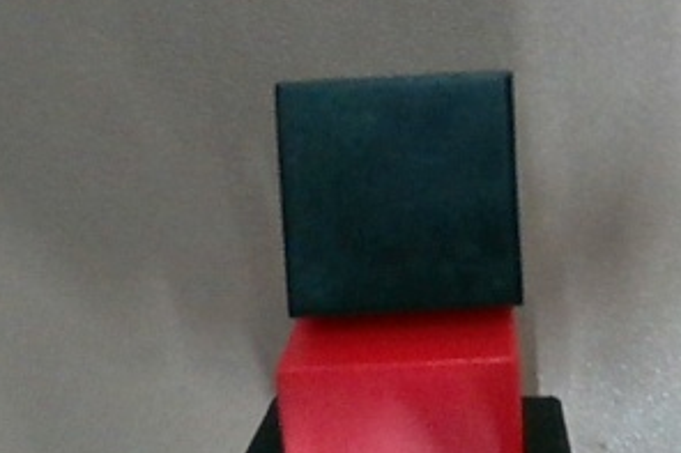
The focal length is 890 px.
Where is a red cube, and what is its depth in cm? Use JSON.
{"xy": [401, 449], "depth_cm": 12.3}
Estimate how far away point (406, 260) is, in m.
0.13
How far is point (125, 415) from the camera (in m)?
0.17
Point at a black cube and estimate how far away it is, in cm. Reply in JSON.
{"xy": [399, 192], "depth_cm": 12.5}
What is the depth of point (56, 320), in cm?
16.6
